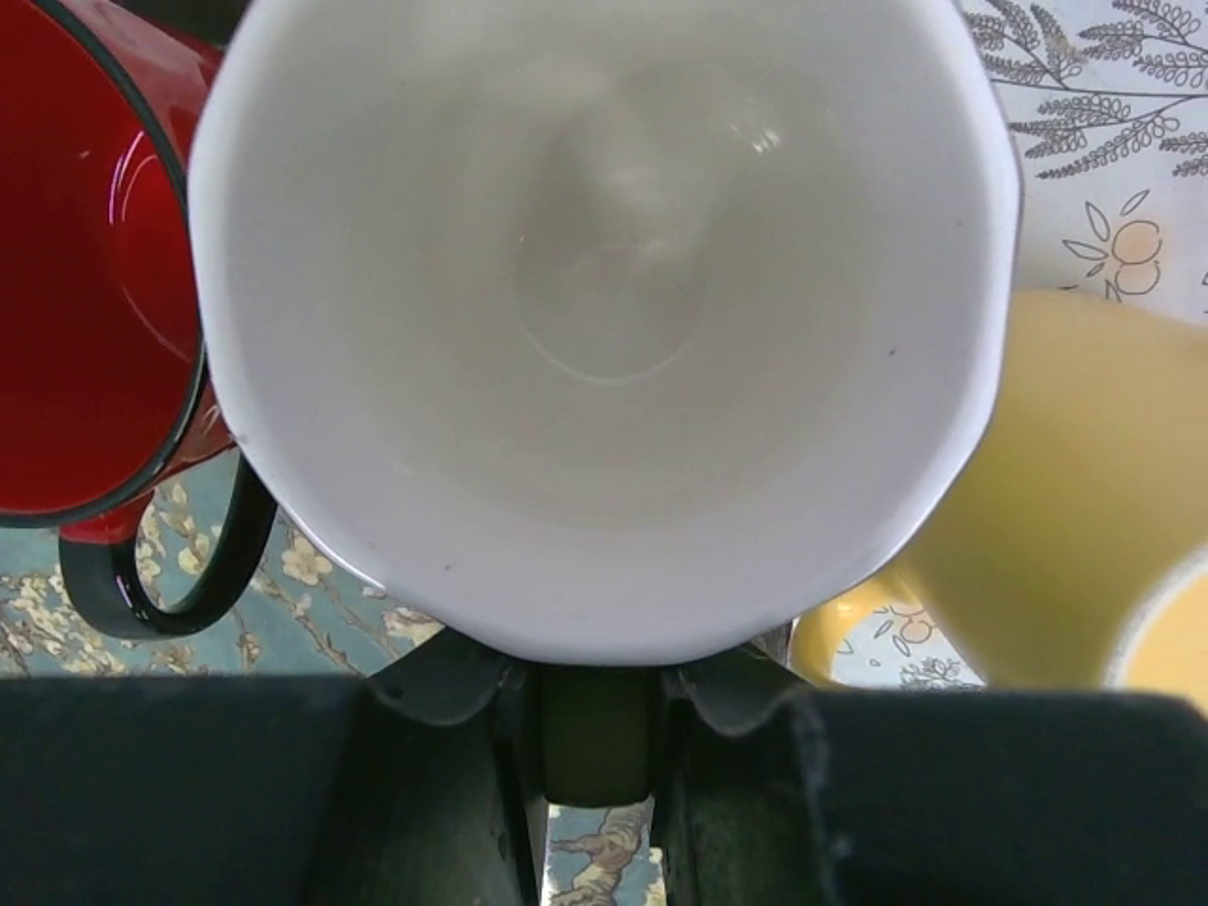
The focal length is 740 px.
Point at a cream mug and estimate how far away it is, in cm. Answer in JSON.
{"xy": [627, 284], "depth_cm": 12.1}
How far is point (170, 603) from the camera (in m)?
0.234
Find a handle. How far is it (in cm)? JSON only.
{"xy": [102, 584], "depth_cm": 13.4}
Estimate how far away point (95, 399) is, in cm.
15.8
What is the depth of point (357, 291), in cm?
9.4
